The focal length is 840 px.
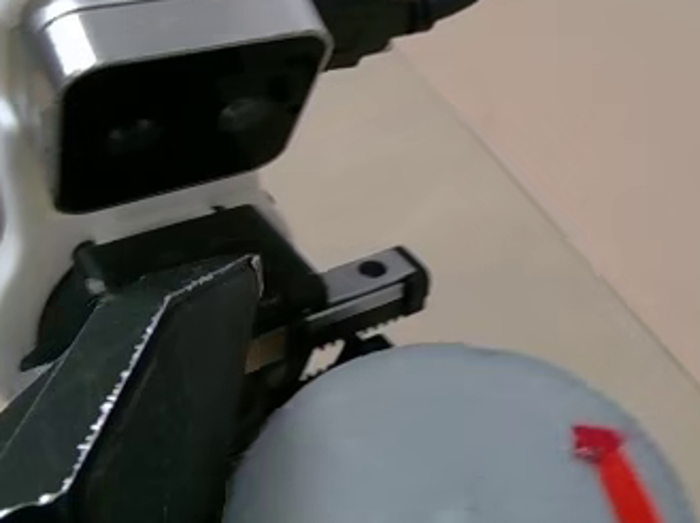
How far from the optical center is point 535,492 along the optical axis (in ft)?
0.276

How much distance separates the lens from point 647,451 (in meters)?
0.088

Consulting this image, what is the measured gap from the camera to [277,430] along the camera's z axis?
0.096 m

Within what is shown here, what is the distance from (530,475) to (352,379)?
0.078 ft

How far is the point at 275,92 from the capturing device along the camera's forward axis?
134mm

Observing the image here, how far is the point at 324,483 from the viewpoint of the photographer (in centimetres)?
8.8

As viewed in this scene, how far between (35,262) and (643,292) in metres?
0.306

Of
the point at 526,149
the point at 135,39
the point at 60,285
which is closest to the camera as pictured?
the point at 135,39

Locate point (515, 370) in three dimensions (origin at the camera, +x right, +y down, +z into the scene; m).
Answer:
(0.019, 0.013, 0.097)

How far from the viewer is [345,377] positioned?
10.0 centimetres

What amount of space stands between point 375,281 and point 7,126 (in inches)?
2.97

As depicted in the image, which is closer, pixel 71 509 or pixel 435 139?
pixel 71 509

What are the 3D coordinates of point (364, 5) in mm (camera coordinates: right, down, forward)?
(3, -48, 157)

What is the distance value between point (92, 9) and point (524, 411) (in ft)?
0.255

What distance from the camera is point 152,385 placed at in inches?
2.83

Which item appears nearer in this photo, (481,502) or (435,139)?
(481,502)

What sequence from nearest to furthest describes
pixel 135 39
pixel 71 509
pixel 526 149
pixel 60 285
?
pixel 71 509 < pixel 135 39 < pixel 60 285 < pixel 526 149

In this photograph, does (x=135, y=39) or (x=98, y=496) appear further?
(x=135, y=39)

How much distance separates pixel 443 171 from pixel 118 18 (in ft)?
1.181

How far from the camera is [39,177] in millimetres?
142

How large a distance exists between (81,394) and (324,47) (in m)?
0.077

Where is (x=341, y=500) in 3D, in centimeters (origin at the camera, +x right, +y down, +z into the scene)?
(-0.1, 2.4, 8.6)

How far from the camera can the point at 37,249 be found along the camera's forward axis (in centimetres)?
15.4
